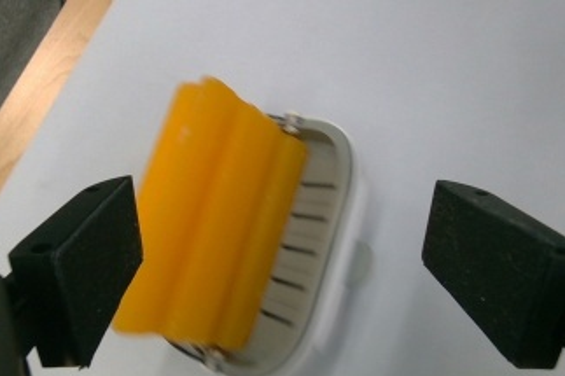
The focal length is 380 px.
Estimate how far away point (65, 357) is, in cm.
7.4
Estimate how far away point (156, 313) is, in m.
0.17
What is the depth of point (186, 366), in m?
0.22
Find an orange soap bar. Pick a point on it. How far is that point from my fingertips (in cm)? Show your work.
Where the fingertips would meet: at (291, 216), depth ~ 11.2 cm
Orange soap bar: at (223, 179), depth ~ 17.9 cm
Forward = object depth - fingertip depth = 17.9 - 11.2 = 6.7 cm
Right of the fingertips ~ -2.6 cm
Down from the fingertips ~ -1.6 cm
Distance = sqrt(forward**2 + right**2 + down**2) = sqrt(6.7**2 + (-2.6)**2 + (-1.6)**2) = 7.4 cm
